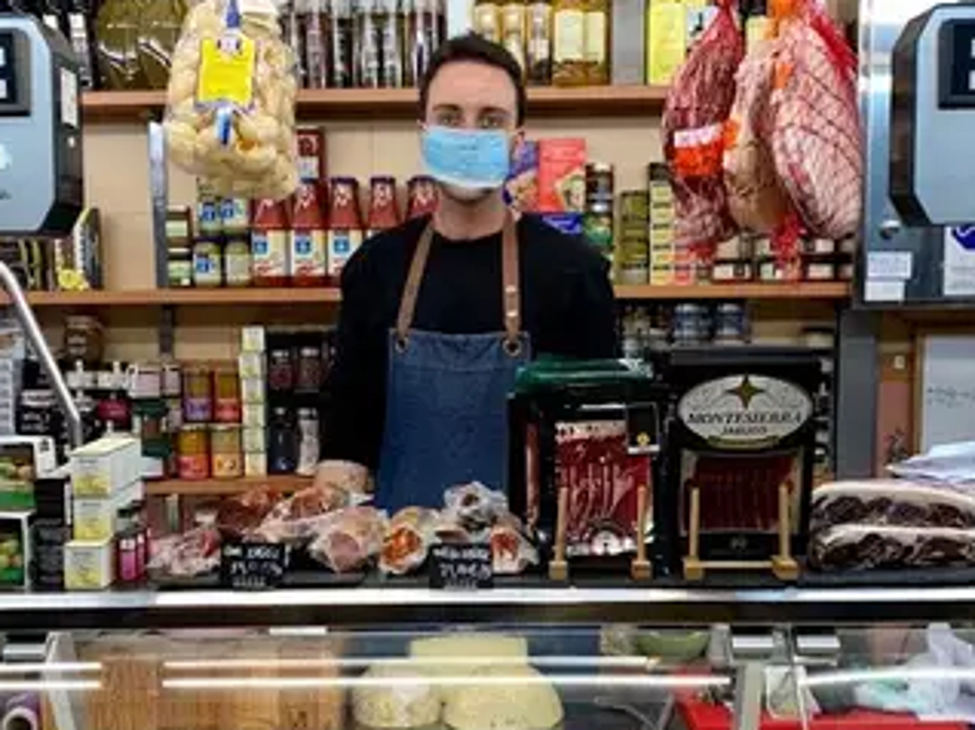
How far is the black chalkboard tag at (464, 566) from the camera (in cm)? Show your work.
Opposite edges: (426, 563), (493, 564)
True size ≈ 8.0 cm
Size in the image = sqrt((493 - 426)^2 + (564 - 563)^2) = 67 px
Focal length ≈ 1490 px
Distance from the camera = focal length * true size / size in the image = 1490 * 8.0 / 67 = 177.9 cm
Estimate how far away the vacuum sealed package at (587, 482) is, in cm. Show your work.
Opposite edges: (587, 365), (587, 575)
True size ≈ 25.2 cm
Size in the image = 575 - 365 = 210 px
Distance from the camera = focal length * true size / size in the image = 1490 * 25.2 / 210 = 178.8 cm
